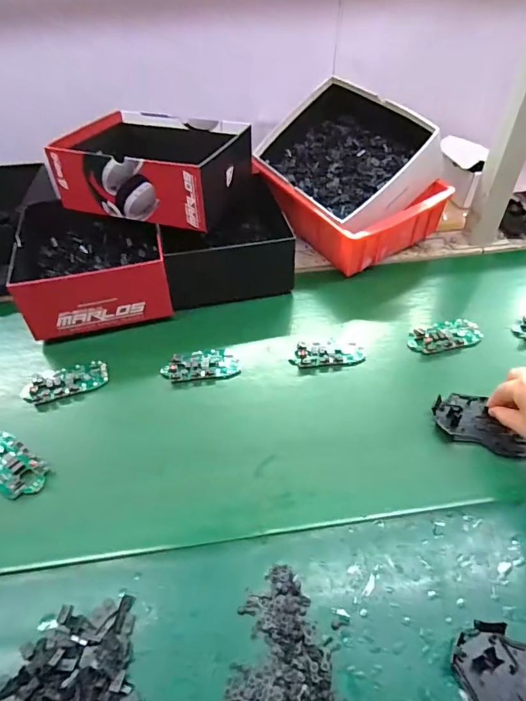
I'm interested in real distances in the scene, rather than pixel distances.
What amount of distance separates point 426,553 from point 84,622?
0.974 ft

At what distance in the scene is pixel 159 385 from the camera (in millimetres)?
542

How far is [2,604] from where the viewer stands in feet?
1.22

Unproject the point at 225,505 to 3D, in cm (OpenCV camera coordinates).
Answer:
(-3.8, 15.4, 43.2)

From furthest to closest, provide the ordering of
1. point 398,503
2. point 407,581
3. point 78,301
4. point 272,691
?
point 78,301 > point 398,503 > point 407,581 > point 272,691

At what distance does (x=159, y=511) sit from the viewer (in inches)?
16.98

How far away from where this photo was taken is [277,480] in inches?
17.65

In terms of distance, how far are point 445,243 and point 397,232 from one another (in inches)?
4.74

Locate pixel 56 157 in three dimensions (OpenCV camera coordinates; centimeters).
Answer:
(-28.8, -26.9, 60.7)

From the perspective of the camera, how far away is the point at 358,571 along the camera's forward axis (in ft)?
1.26

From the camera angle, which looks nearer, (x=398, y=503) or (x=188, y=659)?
(x=188, y=659)

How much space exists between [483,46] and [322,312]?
1.931 feet

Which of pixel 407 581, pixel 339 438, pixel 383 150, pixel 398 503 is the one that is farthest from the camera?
pixel 383 150

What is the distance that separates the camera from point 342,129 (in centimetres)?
71.7

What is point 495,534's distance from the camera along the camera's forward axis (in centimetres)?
40.3

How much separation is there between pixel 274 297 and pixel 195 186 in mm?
193

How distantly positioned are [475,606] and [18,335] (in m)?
0.62

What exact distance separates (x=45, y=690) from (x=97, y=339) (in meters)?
0.39

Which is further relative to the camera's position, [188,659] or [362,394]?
[362,394]

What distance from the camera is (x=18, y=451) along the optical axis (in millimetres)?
469

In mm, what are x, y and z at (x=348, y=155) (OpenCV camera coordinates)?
(133, -303, 676)

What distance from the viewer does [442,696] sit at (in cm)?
32.2
